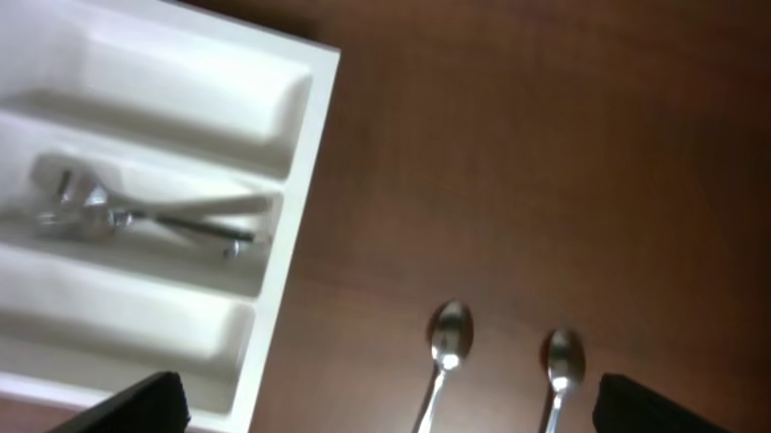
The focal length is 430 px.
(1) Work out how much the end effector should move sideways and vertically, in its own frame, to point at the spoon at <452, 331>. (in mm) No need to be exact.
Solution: right 64, down 191
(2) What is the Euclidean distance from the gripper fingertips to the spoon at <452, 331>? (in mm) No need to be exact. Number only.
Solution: 342
